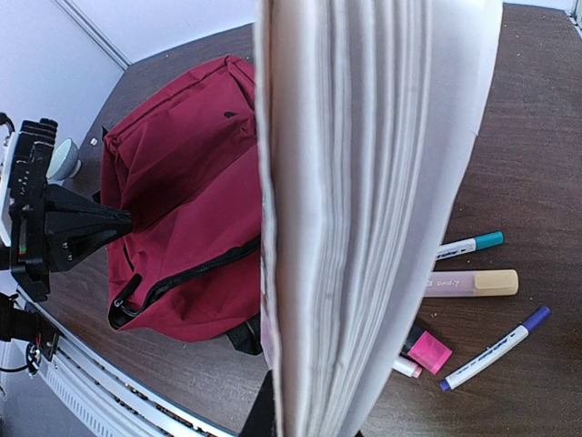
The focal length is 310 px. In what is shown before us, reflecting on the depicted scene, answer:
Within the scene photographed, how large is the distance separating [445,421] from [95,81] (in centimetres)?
107.6

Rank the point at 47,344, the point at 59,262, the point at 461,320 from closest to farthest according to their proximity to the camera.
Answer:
the point at 59,262 → the point at 461,320 → the point at 47,344

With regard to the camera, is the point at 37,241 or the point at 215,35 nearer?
the point at 37,241

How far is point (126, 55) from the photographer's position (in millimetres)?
772

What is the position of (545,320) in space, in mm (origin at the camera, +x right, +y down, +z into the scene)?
(234, 98, 211)

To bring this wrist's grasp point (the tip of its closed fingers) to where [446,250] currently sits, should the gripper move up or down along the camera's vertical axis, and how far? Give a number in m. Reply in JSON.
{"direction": "up", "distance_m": 0.022}

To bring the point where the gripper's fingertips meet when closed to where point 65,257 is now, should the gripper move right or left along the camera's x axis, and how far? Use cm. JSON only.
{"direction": "left", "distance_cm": 18.6}

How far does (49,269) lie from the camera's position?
0.629 feet

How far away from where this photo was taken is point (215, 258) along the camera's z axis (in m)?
0.244

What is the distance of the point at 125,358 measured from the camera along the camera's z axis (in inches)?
14.05

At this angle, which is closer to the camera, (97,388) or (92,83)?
(97,388)

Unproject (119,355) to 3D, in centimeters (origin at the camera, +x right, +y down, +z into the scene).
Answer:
(-25.2, 19.9, 36.2)

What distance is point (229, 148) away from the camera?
37.9 cm

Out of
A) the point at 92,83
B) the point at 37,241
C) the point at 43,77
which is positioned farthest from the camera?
the point at 92,83

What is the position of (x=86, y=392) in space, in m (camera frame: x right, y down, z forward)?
(-0.331, 0.279, 0.355)

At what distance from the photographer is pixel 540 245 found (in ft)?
0.783

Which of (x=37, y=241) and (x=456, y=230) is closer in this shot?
(x=37, y=241)

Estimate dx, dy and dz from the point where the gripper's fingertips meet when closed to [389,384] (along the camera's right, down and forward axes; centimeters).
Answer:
(8.5, 9.9, 15.3)

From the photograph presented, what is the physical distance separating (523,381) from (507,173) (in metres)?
0.213

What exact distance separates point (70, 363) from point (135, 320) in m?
0.324

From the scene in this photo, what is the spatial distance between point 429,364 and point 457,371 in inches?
1.15

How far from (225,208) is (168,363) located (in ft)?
0.710

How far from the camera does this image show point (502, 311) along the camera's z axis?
0.232m

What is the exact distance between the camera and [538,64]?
12.19 inches

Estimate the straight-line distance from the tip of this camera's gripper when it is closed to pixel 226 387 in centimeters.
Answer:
25.5

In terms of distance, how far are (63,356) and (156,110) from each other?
0.472m

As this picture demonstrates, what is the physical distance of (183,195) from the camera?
38.7 cm
